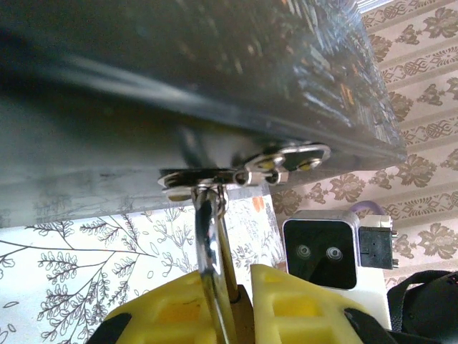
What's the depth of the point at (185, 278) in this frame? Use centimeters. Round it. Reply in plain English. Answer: The estimated depth of the point at (185, 278) from the camera is 8 cm.
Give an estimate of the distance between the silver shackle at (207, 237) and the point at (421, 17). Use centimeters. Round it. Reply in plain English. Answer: The distance separating the silver shackle at (207, 237) and the point at (421, 17) is roughly 76 cm.
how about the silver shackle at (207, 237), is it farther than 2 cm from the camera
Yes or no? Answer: yes
